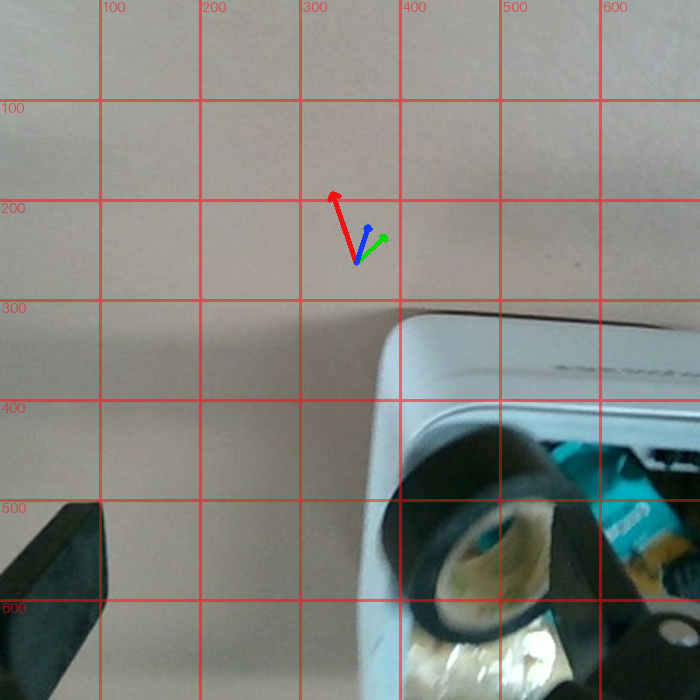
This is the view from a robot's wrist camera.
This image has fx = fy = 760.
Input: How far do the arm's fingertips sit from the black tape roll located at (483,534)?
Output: 3.9 centimeters
